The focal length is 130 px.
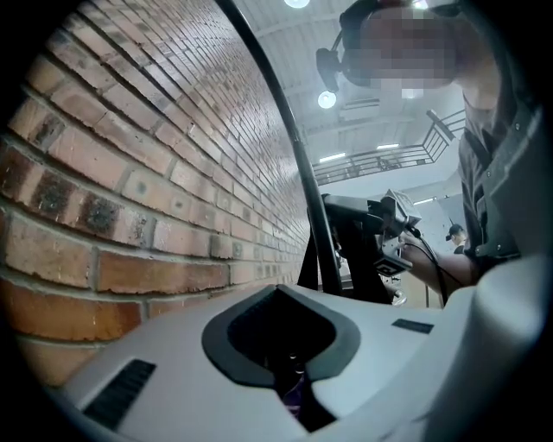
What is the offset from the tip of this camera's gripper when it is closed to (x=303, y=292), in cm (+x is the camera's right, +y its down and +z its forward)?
(1.2, 0.1, -2.0)

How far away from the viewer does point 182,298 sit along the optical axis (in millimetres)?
173

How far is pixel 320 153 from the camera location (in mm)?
5157

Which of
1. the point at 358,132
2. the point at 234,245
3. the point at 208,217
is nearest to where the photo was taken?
the point at 208,217

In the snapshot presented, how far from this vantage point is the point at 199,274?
22.0 centimetres

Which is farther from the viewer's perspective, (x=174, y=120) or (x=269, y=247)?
(x=269, y=247)

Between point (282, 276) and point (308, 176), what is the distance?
1.915 ft

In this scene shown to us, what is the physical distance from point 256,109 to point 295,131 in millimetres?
867

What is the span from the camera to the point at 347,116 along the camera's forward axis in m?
3.806

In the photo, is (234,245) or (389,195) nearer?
(389,195)

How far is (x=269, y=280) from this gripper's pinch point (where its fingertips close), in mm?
429

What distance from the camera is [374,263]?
0.588ft

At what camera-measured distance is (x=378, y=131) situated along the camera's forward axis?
403.6cm

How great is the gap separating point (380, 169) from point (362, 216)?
5007 mm

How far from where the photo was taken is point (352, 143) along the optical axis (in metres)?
4.664

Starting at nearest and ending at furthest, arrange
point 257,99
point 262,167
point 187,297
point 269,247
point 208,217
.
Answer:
point 187,297 < point 208,217 < point 269,247 < point 262,167 < point 257,99

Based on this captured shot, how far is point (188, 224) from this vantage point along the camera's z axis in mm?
224

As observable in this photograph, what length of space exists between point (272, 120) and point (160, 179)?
5.367 feet

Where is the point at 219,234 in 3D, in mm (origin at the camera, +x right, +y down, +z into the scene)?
(-141, 34, 297)

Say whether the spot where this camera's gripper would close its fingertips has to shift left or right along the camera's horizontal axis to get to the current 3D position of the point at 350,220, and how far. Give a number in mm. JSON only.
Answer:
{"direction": "right", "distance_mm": 122}

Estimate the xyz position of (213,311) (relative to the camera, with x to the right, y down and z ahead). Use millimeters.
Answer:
(-37, 54, 63)

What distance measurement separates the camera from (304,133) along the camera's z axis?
4.457 meters

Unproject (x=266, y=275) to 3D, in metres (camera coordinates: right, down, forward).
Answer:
(-0.043, 0.218, 0.486)

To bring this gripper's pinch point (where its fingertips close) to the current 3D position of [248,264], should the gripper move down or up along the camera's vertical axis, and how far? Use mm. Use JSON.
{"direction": "down", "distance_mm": 85}

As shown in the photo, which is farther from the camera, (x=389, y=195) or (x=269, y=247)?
(x=269, y=247)

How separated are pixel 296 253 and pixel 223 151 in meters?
0.955

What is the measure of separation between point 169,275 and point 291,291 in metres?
0.200
